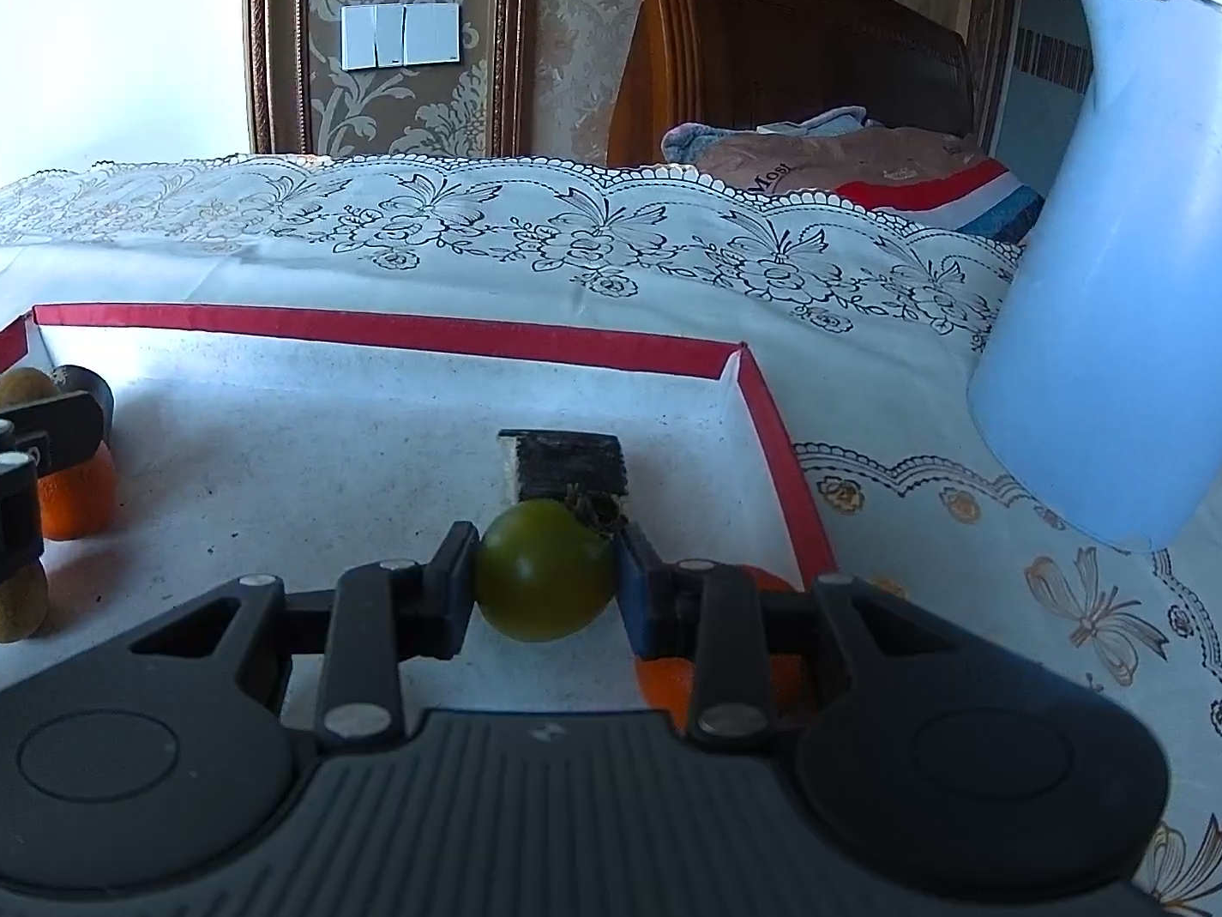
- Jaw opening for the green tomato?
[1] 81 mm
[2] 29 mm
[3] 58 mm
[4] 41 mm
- [2]
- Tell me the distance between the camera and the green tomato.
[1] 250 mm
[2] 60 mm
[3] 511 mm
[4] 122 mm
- [4]
